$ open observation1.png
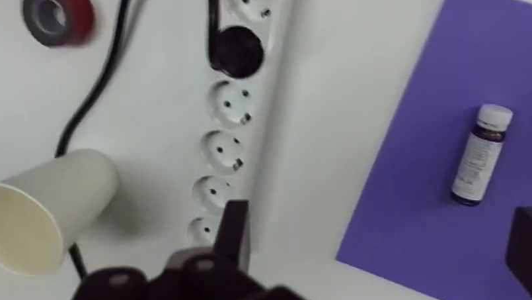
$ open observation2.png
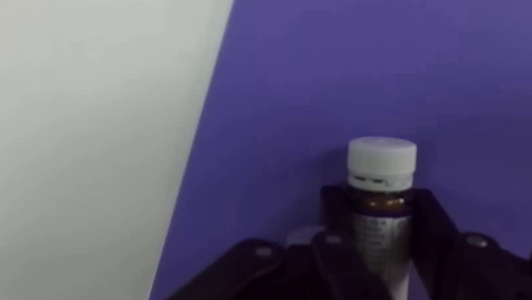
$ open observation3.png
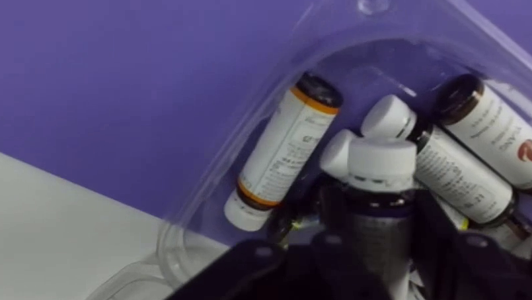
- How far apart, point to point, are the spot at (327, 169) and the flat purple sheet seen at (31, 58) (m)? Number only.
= 0.145
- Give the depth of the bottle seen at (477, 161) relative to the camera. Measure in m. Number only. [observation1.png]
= 0.356
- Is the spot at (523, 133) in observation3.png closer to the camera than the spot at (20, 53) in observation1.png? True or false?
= True.
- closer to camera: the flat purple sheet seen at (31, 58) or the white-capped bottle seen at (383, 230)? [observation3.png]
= white-capped bottle
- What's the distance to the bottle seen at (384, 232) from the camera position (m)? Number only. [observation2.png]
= 0.154
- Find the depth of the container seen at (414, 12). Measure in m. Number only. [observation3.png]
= 0.203
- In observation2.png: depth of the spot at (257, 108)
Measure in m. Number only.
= 0.177
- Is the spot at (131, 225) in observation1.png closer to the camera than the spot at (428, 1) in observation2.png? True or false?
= False.
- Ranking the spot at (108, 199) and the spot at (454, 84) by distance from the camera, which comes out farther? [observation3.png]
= spot at (108, 199)
